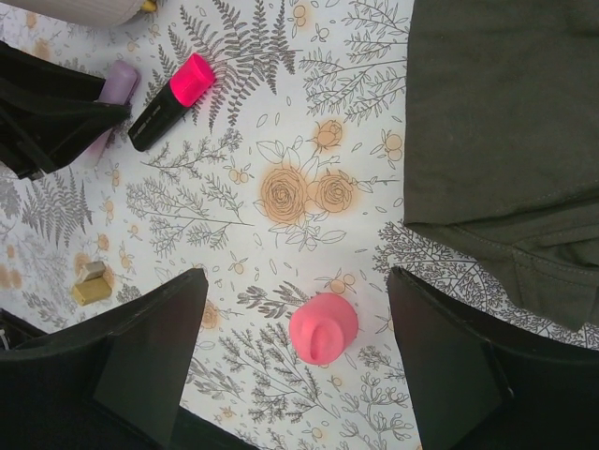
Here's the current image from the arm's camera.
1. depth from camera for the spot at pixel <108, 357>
The scene depth at the spot at pixel <108, 357> is 7.5 centimetres.
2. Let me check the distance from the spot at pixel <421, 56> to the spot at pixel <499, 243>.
The real-world distance between the spot at pixel <421, 56> and the spot at pixel <499, 243> is approximately 10.7 centimetres.
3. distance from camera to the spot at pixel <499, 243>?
From where the picture was taken, the spot at pixel <499, 243> is about 18.8 centimetres away.
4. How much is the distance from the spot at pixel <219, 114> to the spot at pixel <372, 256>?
The direct distance between the spot at pixel <219, 114> and the spot at pixel <372, 256> works out to 16.2 centimetres.
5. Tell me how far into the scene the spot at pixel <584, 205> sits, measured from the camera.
Looking through the camera, the spot at pixel <584, 205> is about 17.0 centimetres away.
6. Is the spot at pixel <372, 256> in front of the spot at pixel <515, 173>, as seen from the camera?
No
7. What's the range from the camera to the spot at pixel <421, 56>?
Seen from the camera, the spot at pixel <421, 56> lies at a depth of 19.7 centimetres.
